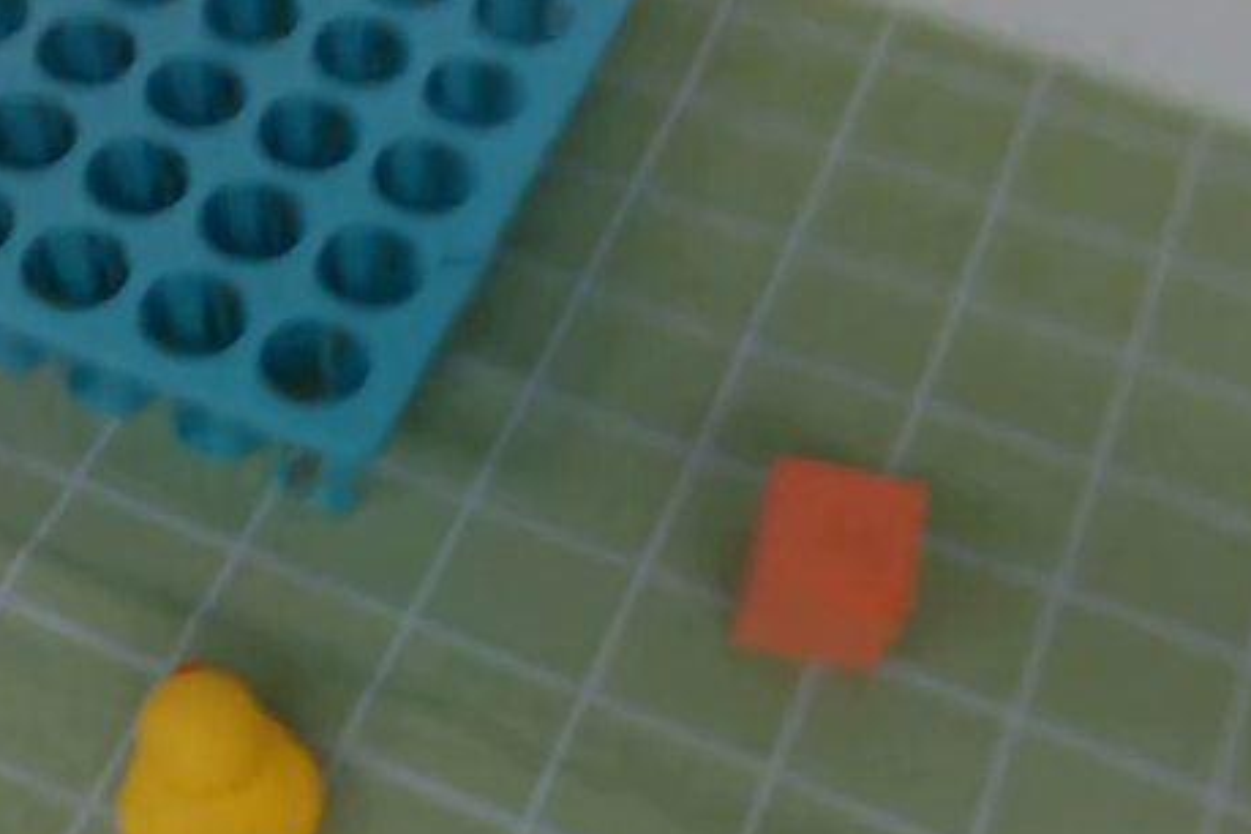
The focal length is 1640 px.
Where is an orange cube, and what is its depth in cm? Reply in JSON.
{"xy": [829, 592], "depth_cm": 39.5}
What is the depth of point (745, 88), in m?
0.515
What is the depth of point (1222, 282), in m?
0.482
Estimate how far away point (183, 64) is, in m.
0.454
